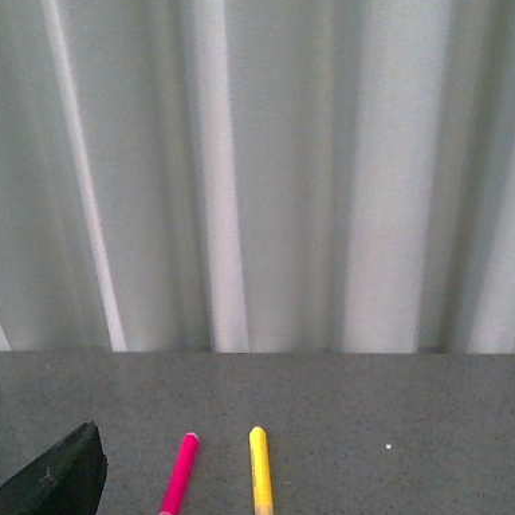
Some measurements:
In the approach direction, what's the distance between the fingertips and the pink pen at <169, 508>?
That'd be 23.0 centimeters.
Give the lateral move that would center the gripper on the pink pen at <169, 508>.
From here, 9.3 centimeters left.
